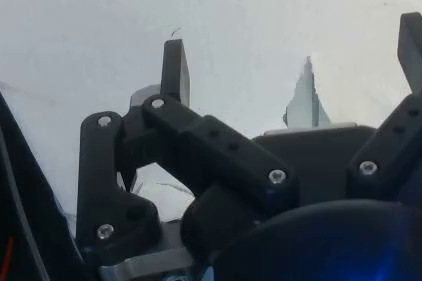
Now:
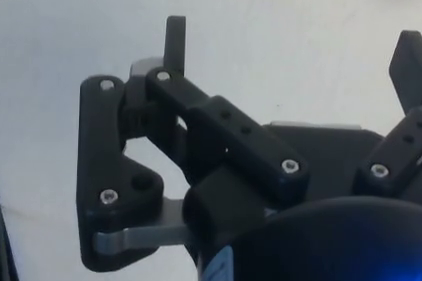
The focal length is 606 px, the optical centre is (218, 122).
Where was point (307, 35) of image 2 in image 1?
out of view
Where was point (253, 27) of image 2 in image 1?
out of view
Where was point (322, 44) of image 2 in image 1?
out of view
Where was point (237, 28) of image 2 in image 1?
out of view
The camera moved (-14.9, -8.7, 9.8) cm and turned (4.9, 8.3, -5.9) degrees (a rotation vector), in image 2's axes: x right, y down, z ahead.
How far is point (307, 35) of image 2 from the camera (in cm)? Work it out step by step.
Match in image 1: out of view, so can't triangulate
Depth by eye ≈ 47.4 cm
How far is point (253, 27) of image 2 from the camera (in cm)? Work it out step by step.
Match in image 1: out of view, so can't triangulate
Depth by eye ≈ 46.8 cm
